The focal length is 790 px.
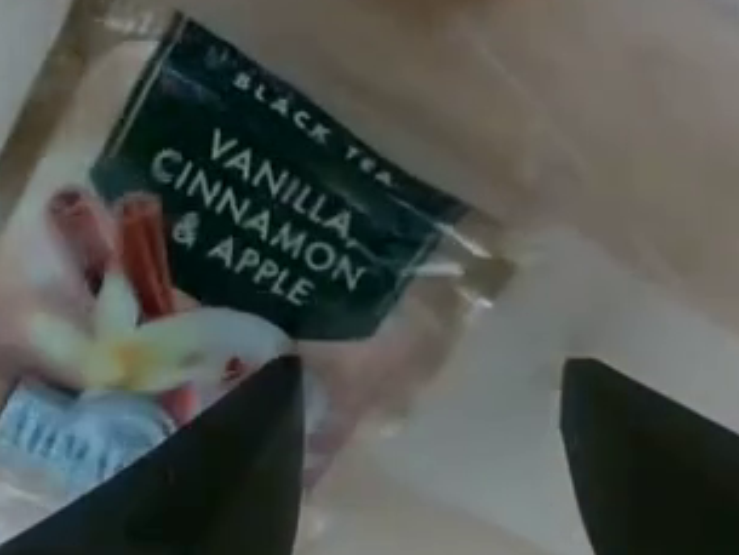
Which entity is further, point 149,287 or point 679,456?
point 149,287

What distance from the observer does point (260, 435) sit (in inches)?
3.19

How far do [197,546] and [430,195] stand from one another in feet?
0.184

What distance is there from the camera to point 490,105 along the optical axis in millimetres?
102

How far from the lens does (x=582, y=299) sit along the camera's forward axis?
110 millimetres

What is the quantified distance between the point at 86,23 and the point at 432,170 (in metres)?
0.048

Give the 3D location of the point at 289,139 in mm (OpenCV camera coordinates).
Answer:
(-10, -17, 96)

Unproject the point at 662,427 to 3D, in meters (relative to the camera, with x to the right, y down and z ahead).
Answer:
(0.030, 0.016, 0.083)

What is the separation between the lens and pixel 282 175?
3.83 inches

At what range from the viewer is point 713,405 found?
11.6cm

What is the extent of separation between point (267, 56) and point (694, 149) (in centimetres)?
5.7

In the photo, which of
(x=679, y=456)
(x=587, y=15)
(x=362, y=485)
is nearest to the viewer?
(x=679, y=456)

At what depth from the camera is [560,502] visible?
120mm

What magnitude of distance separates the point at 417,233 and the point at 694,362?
4.5 centimetres

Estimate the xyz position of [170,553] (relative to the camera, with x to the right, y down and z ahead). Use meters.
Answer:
(-0.015, 0.020, 0.058)

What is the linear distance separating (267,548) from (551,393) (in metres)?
0.050

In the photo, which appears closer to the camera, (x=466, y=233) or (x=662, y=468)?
(x=662, y=468)

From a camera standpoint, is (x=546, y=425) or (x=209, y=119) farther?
(x=546, y=425)

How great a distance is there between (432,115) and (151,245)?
1.56 inches

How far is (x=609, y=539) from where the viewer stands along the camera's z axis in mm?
92

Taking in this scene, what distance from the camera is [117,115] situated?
0.318 ft

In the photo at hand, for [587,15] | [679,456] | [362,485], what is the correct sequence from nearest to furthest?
[679,456]
[587,15]
[362,485]

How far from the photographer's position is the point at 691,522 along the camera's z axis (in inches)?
2.91
